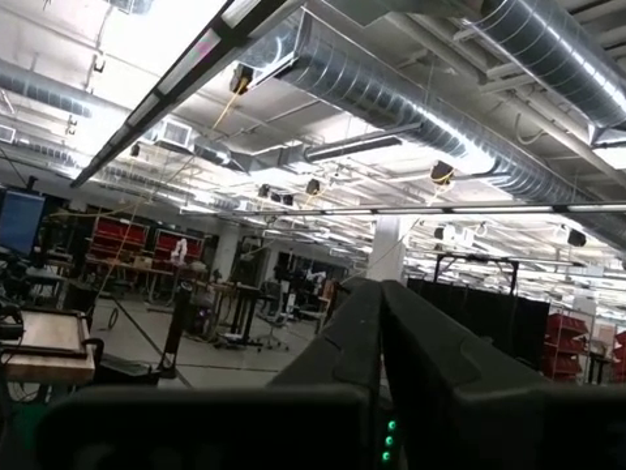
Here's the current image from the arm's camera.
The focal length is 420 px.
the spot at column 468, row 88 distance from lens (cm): 333
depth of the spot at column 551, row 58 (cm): 197
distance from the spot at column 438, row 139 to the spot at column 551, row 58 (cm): 157
